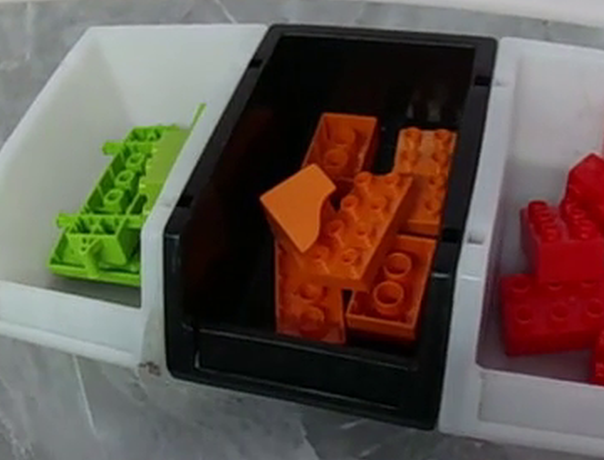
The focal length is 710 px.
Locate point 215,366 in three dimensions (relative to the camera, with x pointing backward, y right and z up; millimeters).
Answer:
(-297, -37, -58)

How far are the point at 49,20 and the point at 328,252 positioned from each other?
40.5 centimetres

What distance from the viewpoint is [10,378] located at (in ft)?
1.165

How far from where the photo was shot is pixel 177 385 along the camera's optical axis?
334 millimetres

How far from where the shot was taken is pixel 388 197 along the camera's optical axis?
0.336 metres

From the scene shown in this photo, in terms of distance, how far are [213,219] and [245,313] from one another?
0.189 feet

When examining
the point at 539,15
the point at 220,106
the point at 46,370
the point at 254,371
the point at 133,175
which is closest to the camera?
the point at 254,371

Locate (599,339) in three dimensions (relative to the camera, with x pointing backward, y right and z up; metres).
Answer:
(-0.275, 0.125, -0.045)

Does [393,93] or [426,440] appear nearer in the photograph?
[426,440]

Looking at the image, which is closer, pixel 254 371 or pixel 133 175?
pixel 254 371

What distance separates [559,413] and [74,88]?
31.0 centimetres

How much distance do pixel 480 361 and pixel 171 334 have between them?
0.138 metres

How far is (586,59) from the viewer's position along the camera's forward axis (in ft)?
1.022

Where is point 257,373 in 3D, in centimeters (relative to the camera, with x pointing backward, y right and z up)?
(-29.2, -1.9, -6.0)

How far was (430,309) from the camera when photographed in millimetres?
257

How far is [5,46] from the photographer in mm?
571

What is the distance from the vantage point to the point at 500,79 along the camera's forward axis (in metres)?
0.310

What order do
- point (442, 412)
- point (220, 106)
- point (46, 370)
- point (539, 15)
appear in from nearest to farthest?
1. point (442, 412)
2. point (220, 106)
3. point (46, 370)
4. point (539, 15)

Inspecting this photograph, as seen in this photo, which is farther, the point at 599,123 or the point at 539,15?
the point at 539,15

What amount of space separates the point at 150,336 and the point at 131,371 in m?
0.052

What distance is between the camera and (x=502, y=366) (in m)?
0.304

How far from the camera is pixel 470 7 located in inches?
19.84

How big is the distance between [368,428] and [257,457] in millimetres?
51
